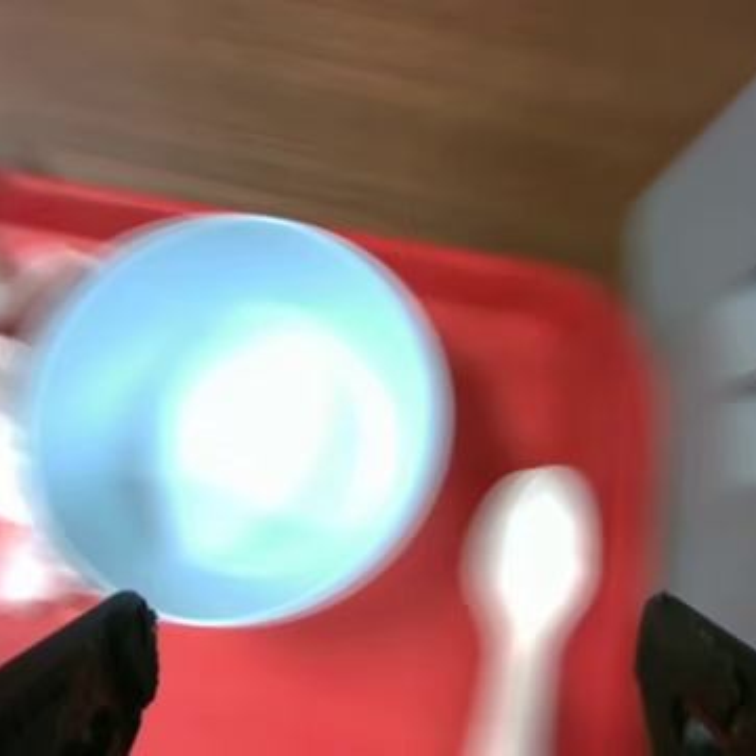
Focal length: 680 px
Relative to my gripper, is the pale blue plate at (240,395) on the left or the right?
Left

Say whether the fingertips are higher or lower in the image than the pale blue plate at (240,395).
Lower

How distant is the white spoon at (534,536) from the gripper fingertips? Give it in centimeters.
About 14.1 centimeters

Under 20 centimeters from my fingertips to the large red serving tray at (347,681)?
Yes

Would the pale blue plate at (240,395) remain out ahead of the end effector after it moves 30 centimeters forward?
No

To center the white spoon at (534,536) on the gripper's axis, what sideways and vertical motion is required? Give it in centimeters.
4.6 centimeters to the right; 7.1 centimeters down

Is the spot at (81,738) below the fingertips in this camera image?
Yes

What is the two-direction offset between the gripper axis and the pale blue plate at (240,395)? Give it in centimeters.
5.5 centimeters to the left; 3.5 centimeters down

